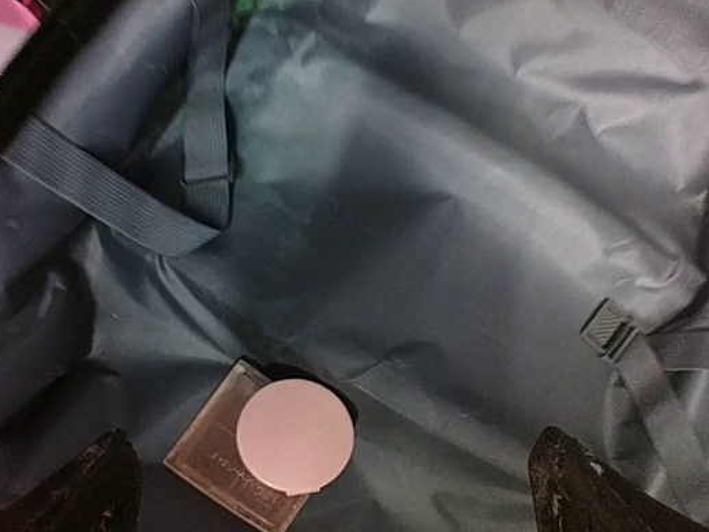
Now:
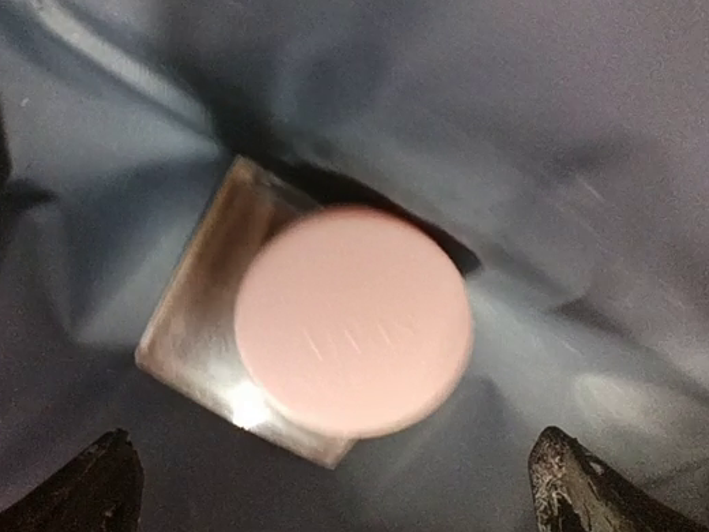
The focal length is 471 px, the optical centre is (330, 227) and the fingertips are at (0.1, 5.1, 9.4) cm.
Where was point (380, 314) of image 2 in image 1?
[310, 425]
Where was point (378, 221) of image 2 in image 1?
[308, 384]
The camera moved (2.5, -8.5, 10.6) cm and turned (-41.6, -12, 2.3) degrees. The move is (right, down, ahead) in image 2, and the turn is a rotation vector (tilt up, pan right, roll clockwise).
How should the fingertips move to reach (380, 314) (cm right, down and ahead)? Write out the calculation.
Same point in image 1: (310, 425)
Lens distortion: too large to triangulate
Depth by eye: about 10.0 cm
Right of the camera = (x - centre x) * depth / focal length = (380 - 330) * 10.0 / 471 = 1.1 cm
Down from the camera = (y - centre y) * depth / focal length = (314 - 227) * 10.0 / 471 = 1.8 cm
From the fingertips = (right, down, depth) - fingertips = (1.1, 1.8, 10.0) - (0.1, 5.1, 9.4) = (1.0, -3.3, 0.6) cm
Between the fingers? no
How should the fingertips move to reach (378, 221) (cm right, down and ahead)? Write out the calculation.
Same point in image 1: (308, 384)
Lens distortion: small
With the camera's turn undone = (308, 384) rotated by (41.6, 12, -2.3) degrees = (412, 22)
Shift in y = 22 - 221 = -199 px
Pixels from centre = 22 - 227 = -205 px
Depth = (focal length * move down - pixels from centre * move ahead) / shift = (471 * (-8.5) - (-205) * 10.6) / (-199) = (-4003.5 - (-2173)) / (-199) = -1830.5 / (-199) = 9.2 cm
Right of the camera = (x - centre x) * depth / focal length = (378 - 330) * 9.2 / 471 = 0.9 cm
Down from the camera = (y - centre y) * depth / focal length = (221 - 227) * 9.2 / 471 = -0.1 cm
From the fingertips = (right, down, depth) - fingertips = (0.9, -0.1, 9.2) - (0.1, 5.1, 9.4) = (0.8, -5.2, -0.2) cm
Between the fingers? no
